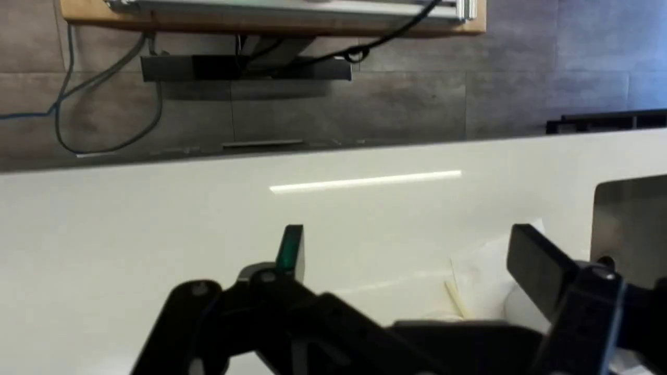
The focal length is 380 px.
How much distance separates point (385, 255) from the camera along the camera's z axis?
538 millimetres

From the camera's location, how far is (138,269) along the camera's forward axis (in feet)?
1.46

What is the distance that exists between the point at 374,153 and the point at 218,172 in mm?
205

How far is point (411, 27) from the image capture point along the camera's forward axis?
0.63 metres

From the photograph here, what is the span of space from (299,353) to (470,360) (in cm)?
4.1

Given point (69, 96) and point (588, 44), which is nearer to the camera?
point (69, 96)

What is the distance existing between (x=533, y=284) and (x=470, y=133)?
1.75m

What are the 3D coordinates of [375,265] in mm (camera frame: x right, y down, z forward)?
(57, 107, 536)

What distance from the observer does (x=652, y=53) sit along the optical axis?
204.2 centimetres

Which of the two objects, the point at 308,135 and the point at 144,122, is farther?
the point at 308,135

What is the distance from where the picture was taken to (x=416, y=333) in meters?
0.09

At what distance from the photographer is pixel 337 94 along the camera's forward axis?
156.8cm

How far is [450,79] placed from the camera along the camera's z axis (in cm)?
171.2

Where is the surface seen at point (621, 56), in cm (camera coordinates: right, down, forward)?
(148.0, -68.9, 198.0)

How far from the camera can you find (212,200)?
461 millimetres

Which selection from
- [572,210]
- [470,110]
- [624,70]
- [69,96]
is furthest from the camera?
[624,70]

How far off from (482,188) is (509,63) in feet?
4.84

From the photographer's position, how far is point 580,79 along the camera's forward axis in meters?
1.92

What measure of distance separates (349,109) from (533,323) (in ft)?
3.89

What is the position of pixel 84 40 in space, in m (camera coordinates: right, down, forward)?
(-0.856, -0.508, 1.307)

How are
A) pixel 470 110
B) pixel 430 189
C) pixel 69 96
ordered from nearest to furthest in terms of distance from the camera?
pixel 430 189, pixel 69 96, pixel 470 110

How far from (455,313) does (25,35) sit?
153.9 cm

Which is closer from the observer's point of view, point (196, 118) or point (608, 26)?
point (196, 118)
